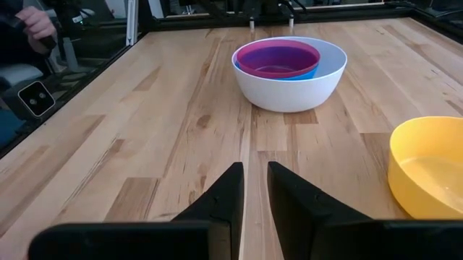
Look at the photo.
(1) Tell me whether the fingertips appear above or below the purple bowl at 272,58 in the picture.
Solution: below
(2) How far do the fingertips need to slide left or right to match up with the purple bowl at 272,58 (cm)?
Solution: 5.5 right
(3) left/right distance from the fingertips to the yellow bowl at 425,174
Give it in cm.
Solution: 18.0 right
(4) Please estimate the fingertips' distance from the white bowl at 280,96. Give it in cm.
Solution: 20.6
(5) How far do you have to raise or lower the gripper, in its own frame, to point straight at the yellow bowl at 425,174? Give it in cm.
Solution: 6.6 down
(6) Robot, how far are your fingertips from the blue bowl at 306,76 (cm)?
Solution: 23.4
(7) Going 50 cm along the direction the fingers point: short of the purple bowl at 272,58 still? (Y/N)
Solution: N
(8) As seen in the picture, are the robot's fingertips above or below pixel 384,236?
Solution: above
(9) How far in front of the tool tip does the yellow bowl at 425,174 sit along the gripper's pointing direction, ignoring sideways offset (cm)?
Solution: 10.5
